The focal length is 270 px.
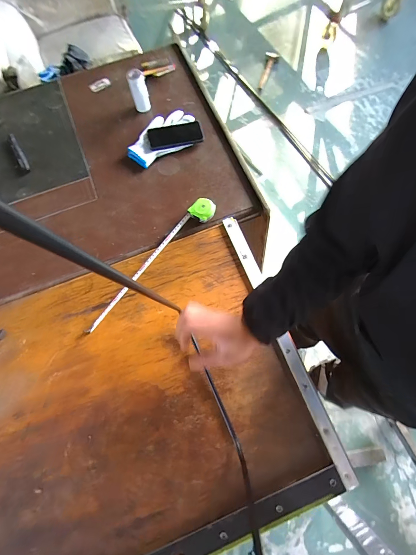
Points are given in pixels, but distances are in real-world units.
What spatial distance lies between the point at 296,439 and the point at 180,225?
22.20 inches

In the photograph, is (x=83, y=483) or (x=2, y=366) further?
(x=2, y=366)

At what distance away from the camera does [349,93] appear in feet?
6.09

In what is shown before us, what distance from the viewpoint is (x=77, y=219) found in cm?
72.2

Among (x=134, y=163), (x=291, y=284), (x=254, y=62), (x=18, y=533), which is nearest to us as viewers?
(x=291, y=284)

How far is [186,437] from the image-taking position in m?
0.58

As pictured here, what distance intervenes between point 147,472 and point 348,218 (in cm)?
61.6

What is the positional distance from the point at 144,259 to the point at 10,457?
0.51 m

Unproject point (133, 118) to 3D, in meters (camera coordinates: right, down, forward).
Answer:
(-0.234, -0.498, 0.843)

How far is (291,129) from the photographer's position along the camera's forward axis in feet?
6.06

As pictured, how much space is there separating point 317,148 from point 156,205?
1.44 m

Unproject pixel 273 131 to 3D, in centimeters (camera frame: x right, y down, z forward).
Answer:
(43.6, -97.4, 179.9)

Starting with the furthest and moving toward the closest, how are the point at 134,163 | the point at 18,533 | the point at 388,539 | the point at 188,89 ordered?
the point at 388,539
the point at 188,89
the point at 134,163
the point at 18,533

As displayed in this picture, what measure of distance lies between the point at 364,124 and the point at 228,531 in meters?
2.21

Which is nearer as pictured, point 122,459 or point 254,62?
point 122,459

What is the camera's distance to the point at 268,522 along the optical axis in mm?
523

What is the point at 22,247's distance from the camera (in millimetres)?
686

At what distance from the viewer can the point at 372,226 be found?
14.77 inches

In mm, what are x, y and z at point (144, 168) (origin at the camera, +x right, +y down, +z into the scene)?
(-181, -312, 770)

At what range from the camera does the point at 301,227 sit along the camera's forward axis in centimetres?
155.7

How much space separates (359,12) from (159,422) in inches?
107.62

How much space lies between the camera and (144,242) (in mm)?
700

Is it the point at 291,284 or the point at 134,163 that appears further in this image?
the point at 134,163
